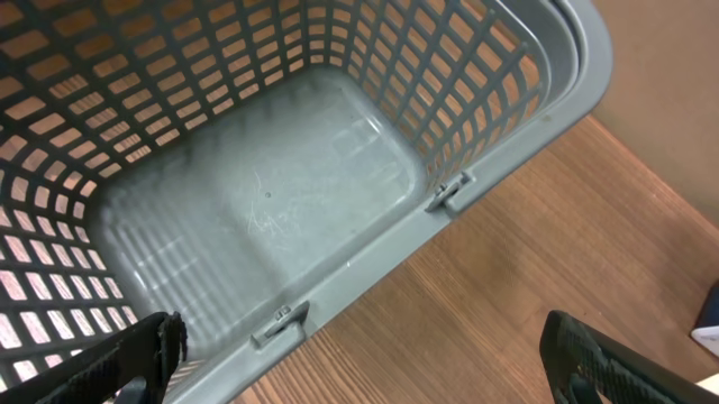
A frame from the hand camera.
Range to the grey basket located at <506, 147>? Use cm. 19.2 cm
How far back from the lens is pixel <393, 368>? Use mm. 413 mm
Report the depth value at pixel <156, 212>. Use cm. 41.1 cm
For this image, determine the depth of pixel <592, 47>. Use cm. 22.0 cm
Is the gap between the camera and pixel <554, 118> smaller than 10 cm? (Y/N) N
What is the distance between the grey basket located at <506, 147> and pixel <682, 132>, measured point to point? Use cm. 47.1 cm
